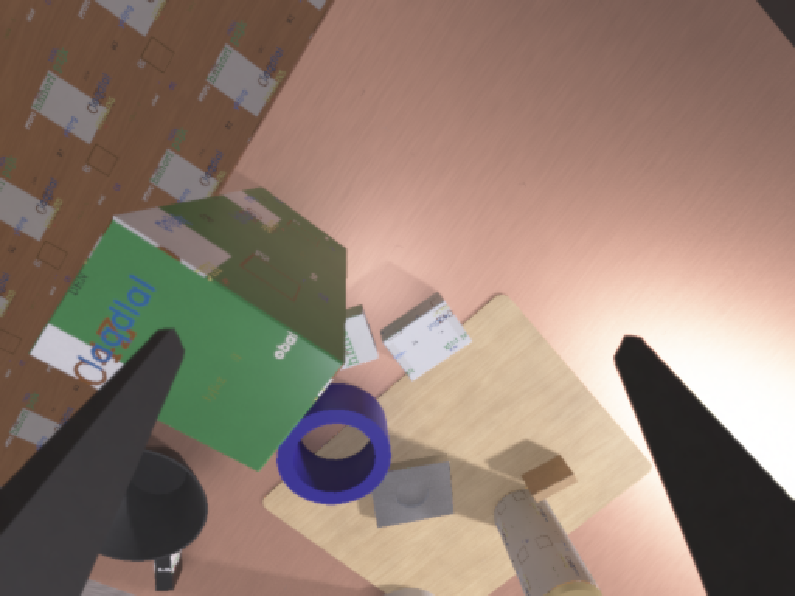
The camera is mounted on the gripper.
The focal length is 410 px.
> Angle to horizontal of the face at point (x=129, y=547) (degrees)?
56 deg
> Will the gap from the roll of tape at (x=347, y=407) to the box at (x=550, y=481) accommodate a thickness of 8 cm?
Yes
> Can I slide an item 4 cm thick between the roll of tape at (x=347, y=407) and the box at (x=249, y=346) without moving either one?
Yes
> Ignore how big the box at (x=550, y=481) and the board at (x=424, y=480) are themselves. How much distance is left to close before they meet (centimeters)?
8 cm
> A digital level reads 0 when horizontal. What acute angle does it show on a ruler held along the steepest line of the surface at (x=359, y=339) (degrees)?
0 deg
